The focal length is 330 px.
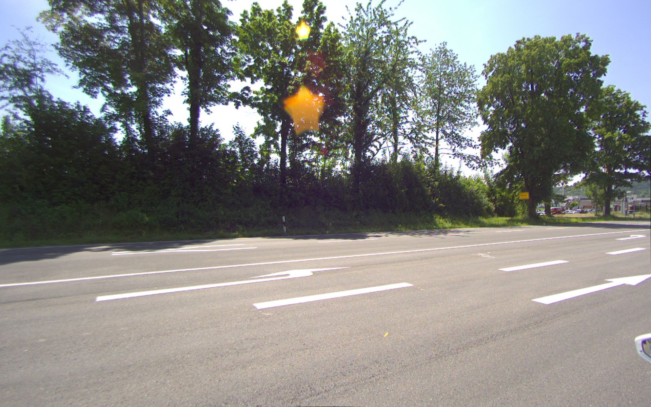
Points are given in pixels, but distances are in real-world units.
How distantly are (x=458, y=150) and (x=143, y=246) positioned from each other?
30140 millimetres

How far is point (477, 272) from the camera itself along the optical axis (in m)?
7.37

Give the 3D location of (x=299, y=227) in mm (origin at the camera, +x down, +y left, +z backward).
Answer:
(1107, 1530, -17656)

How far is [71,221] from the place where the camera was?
1442 cm

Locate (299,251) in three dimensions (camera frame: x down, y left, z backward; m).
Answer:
(1.27, 0.82, -9.69)

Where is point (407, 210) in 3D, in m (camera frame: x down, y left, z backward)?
(0.34, -6.60, -27.59)

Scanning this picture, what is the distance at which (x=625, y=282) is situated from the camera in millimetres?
6644

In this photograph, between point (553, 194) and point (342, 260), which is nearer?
point (342, 260)

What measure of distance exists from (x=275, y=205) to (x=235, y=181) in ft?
9.46

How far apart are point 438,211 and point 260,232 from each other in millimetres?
18714

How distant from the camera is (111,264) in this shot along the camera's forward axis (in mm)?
7349

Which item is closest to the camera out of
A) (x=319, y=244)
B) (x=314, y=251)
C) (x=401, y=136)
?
(x=314, y=251)

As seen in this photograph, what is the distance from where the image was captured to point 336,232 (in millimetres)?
16680

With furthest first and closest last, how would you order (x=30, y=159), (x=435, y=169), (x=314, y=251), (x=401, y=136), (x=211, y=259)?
(x=435, y=169) → (x=401, y=136) → (x=30, y=159) → (x=314, y=251) → (x=211, y=259)

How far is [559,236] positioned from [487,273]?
33.0 feet

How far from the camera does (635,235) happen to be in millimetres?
16288

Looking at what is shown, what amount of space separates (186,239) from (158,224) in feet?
14.4

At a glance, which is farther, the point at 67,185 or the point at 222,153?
the point at 222,153

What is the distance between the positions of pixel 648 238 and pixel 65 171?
2639 centimetres

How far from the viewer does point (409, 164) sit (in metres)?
30.0

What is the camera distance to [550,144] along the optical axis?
30494 mm

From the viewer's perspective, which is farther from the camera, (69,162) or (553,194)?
(553,194)

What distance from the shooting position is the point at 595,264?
8528 mm
